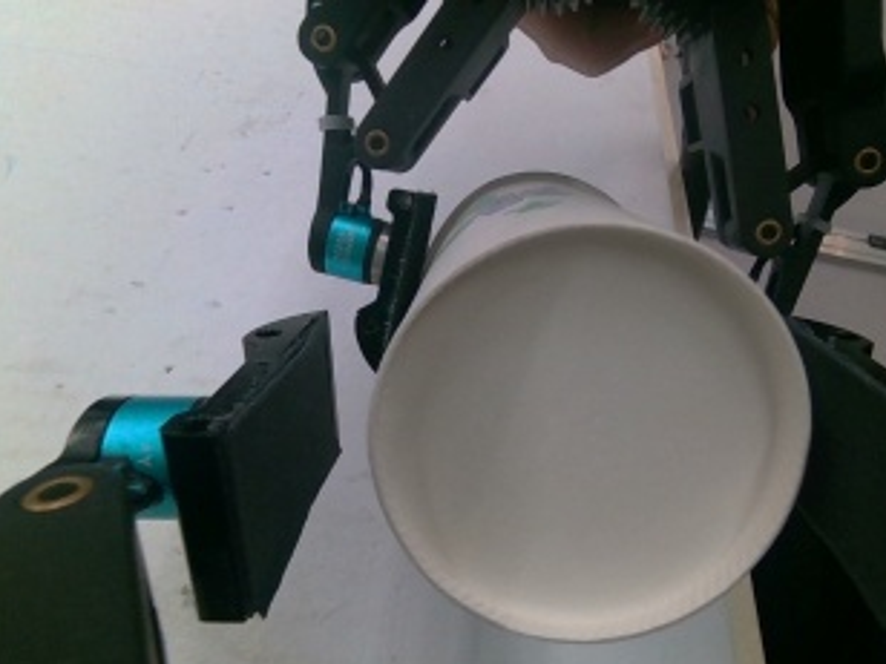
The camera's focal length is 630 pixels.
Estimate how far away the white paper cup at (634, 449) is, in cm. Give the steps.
Physical size ≈ 5.3 cm
Edges: (397, 331), (781, 523)
Apparent size = √((781 - 397)² + (523 - 331)²) = 429 px
Distance from the camera = focal length · physical size / apparent size = 630 · 5.3 / 429 = 7.8 cm
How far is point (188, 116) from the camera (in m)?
0.311
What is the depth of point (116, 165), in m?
0.284
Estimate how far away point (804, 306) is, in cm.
115.2
